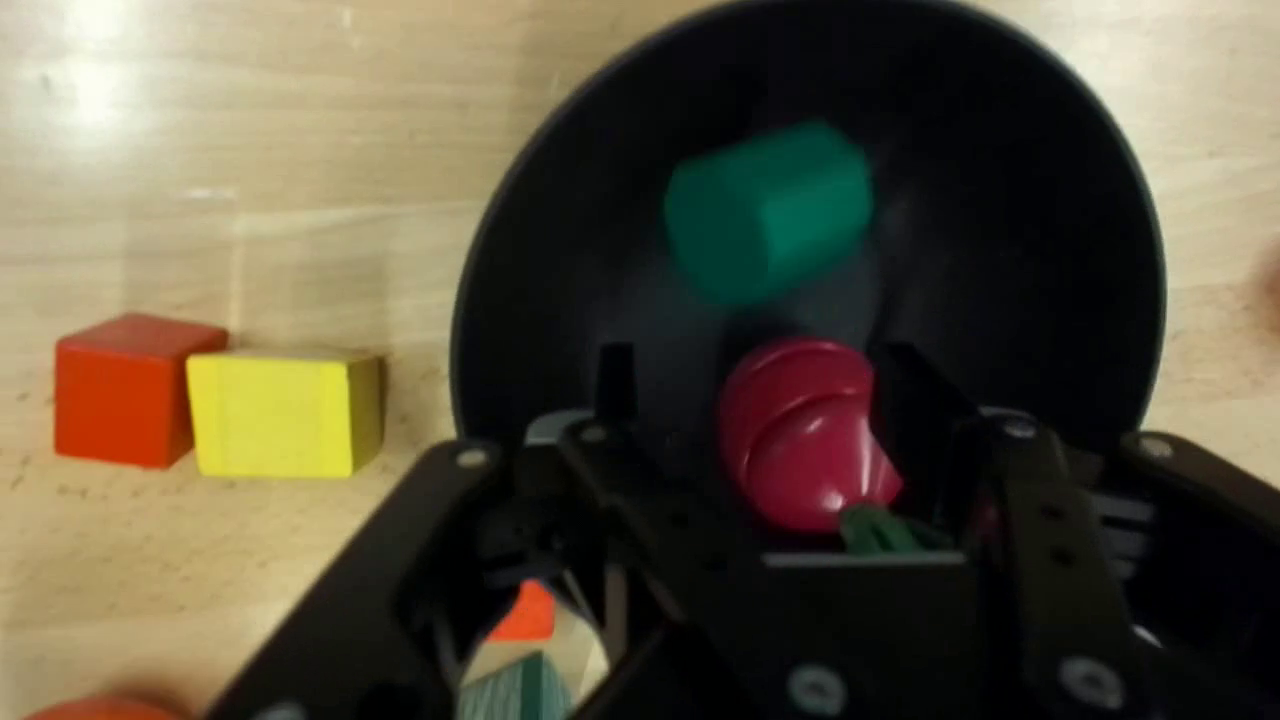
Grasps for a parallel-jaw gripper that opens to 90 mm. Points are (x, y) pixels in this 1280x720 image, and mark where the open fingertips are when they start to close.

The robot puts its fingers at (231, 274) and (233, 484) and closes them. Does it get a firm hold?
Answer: Yes

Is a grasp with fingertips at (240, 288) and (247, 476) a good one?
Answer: Yes

